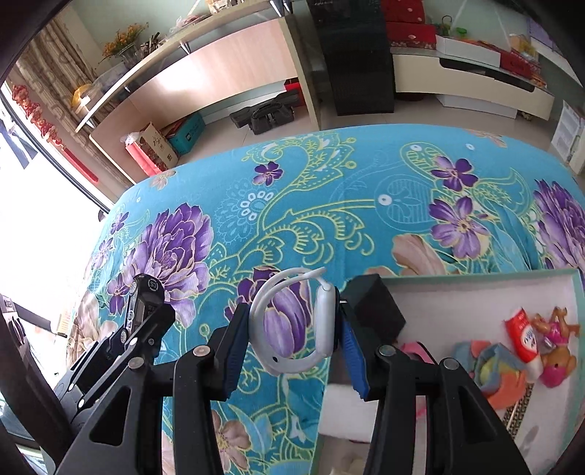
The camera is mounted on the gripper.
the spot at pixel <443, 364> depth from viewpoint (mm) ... 62
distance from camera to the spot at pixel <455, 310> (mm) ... 155
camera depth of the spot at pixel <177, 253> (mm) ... 284
